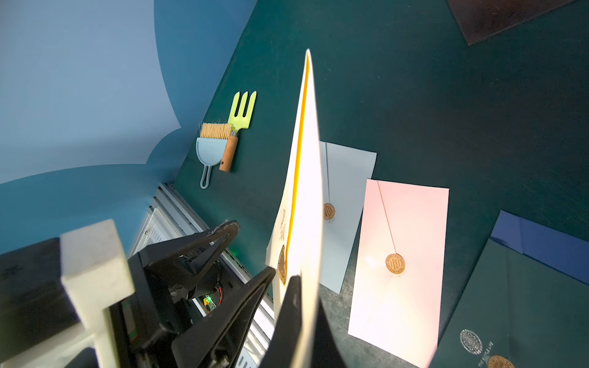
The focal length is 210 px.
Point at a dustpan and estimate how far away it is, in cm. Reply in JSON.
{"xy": [209, 146], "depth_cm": 52.8}
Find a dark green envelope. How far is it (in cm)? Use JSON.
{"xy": [520, 317], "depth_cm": 23.5}
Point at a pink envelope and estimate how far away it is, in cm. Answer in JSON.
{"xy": [395, 302], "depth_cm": 29.2}
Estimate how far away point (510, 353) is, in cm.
23.2
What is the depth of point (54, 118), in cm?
40.7
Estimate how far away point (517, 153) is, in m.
0.262
